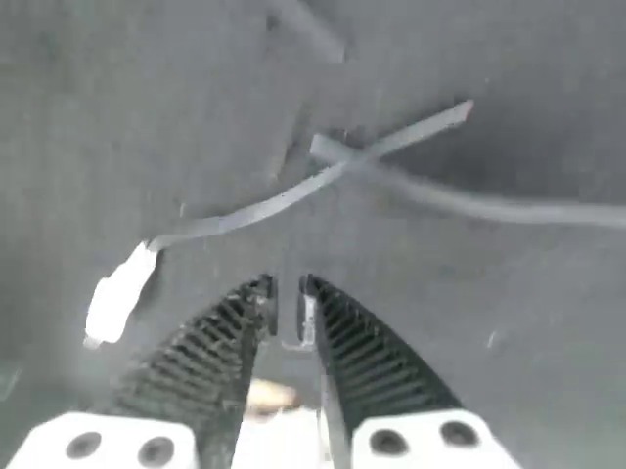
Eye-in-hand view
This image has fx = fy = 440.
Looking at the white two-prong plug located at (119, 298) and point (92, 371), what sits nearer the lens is the white two-prong plug located at (119, 298).
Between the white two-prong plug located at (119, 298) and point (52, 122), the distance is 8.9 cm.
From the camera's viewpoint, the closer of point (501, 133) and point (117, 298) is point (501, 133).
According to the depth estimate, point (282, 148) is 14.2 cm from the camera.
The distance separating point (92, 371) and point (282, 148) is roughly 19.7 cm.
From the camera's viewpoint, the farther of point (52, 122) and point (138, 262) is point (138, 262).
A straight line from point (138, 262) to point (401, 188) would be 11.5 cm long.
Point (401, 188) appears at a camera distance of 14.7 cm.
